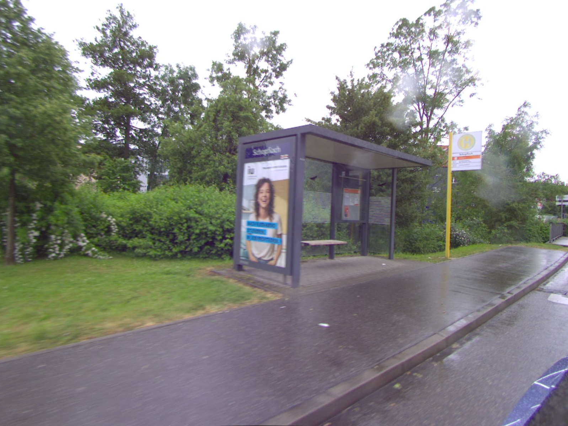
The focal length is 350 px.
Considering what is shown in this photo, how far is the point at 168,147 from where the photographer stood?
17474 mm

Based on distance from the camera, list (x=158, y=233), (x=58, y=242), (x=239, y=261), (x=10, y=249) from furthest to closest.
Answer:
(x=158, y=233) → (x=58, y=242) → (x=10, y=249) → (x=239, y=261)

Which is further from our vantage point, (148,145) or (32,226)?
(148,145)

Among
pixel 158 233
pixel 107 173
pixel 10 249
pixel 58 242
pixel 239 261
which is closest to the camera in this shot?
pixel 239 261

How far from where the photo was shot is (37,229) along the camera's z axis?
8.84m

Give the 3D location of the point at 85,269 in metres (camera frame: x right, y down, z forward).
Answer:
(-4.73, 1.29, 8.11)

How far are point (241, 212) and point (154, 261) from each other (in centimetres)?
451

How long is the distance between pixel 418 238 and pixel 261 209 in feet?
39.7

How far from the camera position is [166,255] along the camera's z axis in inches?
405

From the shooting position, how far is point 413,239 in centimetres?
1575

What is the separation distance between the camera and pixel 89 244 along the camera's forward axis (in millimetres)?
9828

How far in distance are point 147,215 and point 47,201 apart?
2619 mm

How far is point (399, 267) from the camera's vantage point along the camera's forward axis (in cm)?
783

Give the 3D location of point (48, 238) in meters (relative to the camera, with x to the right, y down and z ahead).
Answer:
(-6.34, 0.66, 9.14)

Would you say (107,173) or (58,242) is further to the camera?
(107,173)

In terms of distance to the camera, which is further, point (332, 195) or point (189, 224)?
point (189, 224)

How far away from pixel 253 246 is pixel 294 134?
6.66 ft

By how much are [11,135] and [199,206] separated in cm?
496

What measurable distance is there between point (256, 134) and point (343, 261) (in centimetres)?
371

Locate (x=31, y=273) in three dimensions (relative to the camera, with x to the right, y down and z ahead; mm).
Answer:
(-5508, 1273, 7369)

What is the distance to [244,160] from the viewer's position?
21.5 feet

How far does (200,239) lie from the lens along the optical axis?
408 inches

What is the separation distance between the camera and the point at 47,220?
8.86m
